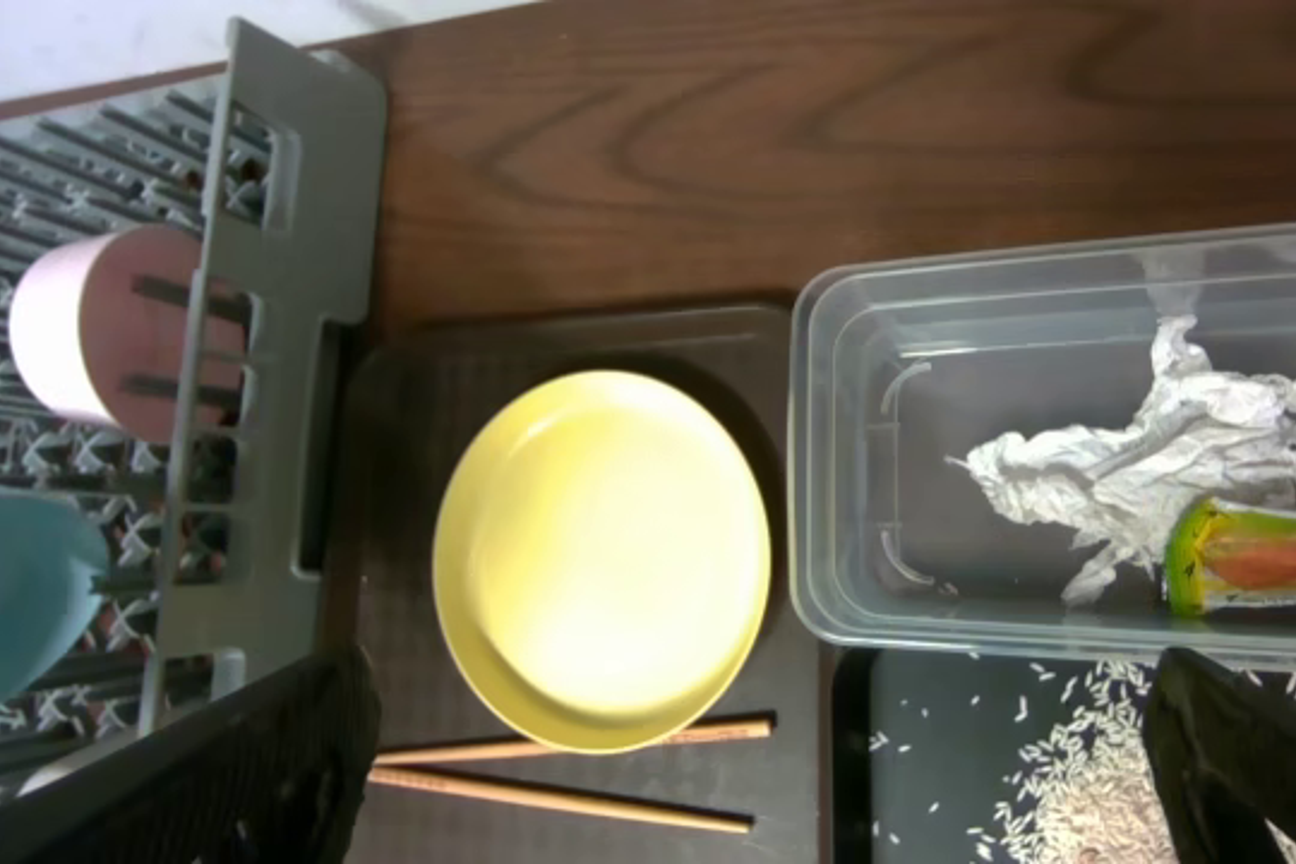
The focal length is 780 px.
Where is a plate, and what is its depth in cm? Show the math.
Pixel: (601, 541)
Edge pixels: (601, 373), (601, 752)
Size in pixels = 752 - 373 = 379 px
Physical size ≈ 18.7 cm
Depth = focal length × physical size / size in pixels = 780 × 18.7 / 379 = 38.5 cm
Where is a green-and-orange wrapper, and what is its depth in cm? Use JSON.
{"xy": [1256, 555], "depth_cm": 28.7}
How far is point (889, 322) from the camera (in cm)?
33.1
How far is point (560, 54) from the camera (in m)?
0.461
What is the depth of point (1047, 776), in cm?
32.5
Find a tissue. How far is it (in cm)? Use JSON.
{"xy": [1251, 440], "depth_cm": 29.6}
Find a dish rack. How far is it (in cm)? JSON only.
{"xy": [234, 157], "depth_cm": 41.5}
